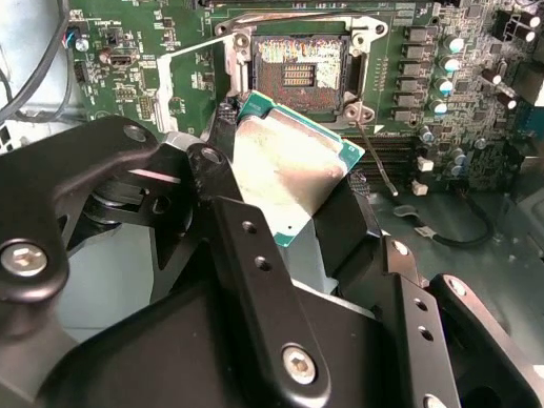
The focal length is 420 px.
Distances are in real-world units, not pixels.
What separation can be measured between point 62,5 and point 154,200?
17.8 cm

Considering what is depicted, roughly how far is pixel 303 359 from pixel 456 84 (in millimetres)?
252

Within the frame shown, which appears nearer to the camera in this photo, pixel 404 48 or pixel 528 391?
pixel 528 391

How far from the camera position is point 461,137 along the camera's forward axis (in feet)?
0.952

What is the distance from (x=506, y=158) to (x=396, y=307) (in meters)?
0.257

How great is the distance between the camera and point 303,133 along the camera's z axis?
5.65 inches

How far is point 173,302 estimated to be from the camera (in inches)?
2.89

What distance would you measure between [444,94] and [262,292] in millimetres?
236

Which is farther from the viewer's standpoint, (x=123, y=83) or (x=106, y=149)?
(x=123, y=83)

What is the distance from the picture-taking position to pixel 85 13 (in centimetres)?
23.7

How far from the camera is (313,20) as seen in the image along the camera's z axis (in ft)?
0.792

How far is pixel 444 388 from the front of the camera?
75 mm

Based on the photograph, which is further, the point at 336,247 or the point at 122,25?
the point at 122,25

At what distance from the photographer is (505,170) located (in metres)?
0.306

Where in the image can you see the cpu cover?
(165, 93)

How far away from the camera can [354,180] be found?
0.147 m

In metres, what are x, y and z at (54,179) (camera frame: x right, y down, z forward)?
(-0.043, -0.005, 0.080)

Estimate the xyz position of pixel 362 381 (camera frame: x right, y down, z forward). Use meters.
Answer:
(0.016, 0.032, 0.076)
